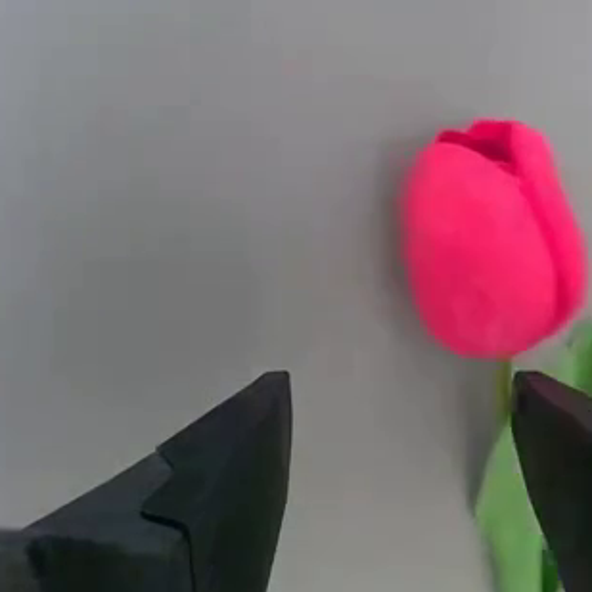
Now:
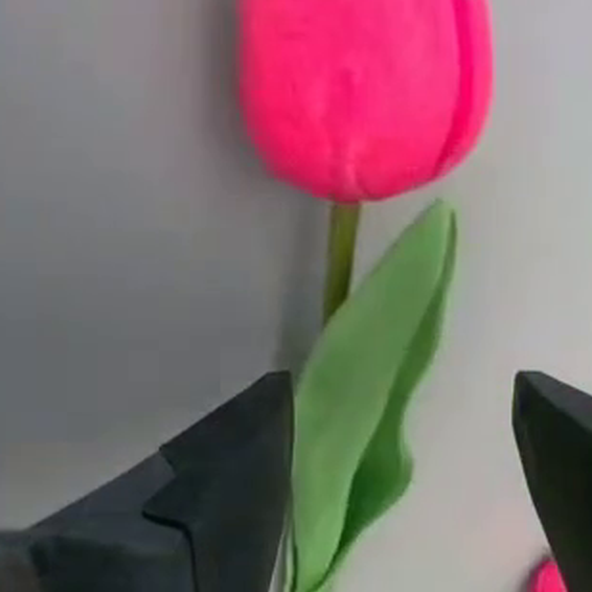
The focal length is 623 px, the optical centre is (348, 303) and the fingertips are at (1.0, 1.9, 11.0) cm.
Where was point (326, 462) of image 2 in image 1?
[516, 543]
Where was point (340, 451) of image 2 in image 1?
[524, 534]
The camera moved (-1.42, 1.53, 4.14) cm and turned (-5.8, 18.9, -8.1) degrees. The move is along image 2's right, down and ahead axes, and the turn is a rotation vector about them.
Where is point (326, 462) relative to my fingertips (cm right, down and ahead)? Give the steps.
Match in image 1: (516, 543)
Lens distortion: small
Without the rotation = (516, 543) rotated by (5.8, -18.9, 8.1) degrees = (276, 474)
Parallax in x = 276 − 326 = -50 px
Pixels from centre = 276 − 348 = -72 px
Depth = (focal length × move right − pixels from centre × move ahead) ÷ parallax = (623 × (-1.42) − (-72) × 4.14) ÷ (-50) = (-884.66 − (-298.08)) ÷ (-50) = -586.58 ÷ (-50) = 11.7 cm
Right of the camera = (x − centre x) × depth ÷ focal length = (326 − 348) × 11.7 ÷ 623 = -0.4 cm
Down from the camera = (y − centre y) × depth ÷ focal length = (462 − 303) × 11.7 ÷ 623 = 3.0 cm
From the fingertips = (right, down, depth) − fingertips = (-0.4, 3.0, 11.7) − (1.0, 1.9, 11.0) = (-1.4, 1.1, 0.7) cm
If I closed now, would that point be between the fingertips? maybe
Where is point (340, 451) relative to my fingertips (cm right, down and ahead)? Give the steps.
Match in image 1: (524, 534)
Lens distortion: small
Without the rotation = (524, 534) rotated by (5.8, -18.9, 8.1) degrees = (285, 466)
Parallax in x = 285 − 340 = -55 px
Pixels from centre = 285 − 348 = -63 px
Depth = (focal length × move right − pixels from centre × move ahead) ÷ parallax = (623 × (-1.42) − (-63) × 4.14) ÷ (-55) = (-884.66 − (-260.82)) ÷ (-55) = -623.84 ÷ (-55) = 11.3 cm
Right of the camera = (x − centre x) × depth ÷ focal length = (340 − 348) × 11.3 ÷ 623 = -0.1 cm
Down from the camera = (y − centre y) × depth ÷ focal length = (451 − 303) × 11.3 ÷ 623 = 2.7 cm
From the fingertips = (right, down, depth) − fingertips = (-0.1, 2.7, 11.3) − (1.0, 1.9, 11.0) = (-1.1, 0.8, 0.3) cm
If I closed now, would that point be between the fingertips? yes
